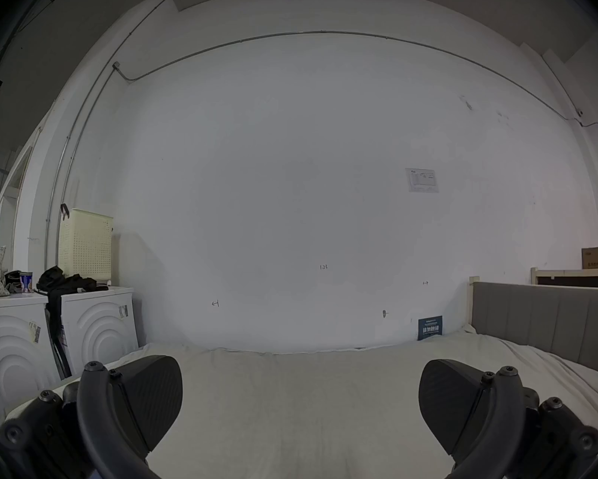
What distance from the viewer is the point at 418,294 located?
1083 millimetres

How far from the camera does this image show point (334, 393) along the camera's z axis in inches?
23.57

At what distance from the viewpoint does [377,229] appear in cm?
115.2

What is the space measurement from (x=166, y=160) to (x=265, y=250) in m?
1.04

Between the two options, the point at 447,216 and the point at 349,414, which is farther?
the point at 447,216

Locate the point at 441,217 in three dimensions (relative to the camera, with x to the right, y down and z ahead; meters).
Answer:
(0.889, -0.153, 1.134)

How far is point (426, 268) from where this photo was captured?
1100 mm

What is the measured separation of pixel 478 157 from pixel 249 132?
1700 millimetres

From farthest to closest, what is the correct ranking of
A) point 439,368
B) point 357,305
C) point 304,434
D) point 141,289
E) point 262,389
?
point 141,289
point 357,305
point 262,389
point 304,434
point 439,368

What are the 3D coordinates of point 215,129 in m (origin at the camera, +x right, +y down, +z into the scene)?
(-0.592, -0.785, 1.316)

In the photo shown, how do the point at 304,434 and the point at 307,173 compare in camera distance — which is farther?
the point at 307,173

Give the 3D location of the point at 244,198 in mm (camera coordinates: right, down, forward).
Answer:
(-324, -246, 1229)

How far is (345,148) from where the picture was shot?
4.035 ft

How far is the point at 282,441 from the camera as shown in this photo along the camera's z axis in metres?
0.37

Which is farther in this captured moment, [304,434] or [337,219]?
[337,219]

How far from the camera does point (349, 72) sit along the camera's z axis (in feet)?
4.34

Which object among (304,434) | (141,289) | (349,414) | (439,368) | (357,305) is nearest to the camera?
(439,368)

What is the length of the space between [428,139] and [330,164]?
0.76 meters

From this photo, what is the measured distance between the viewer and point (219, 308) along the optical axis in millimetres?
1148

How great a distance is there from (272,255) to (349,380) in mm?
752

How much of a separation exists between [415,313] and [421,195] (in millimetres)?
712

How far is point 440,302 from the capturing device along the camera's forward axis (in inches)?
41.84

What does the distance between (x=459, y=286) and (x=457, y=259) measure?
0.554 ft
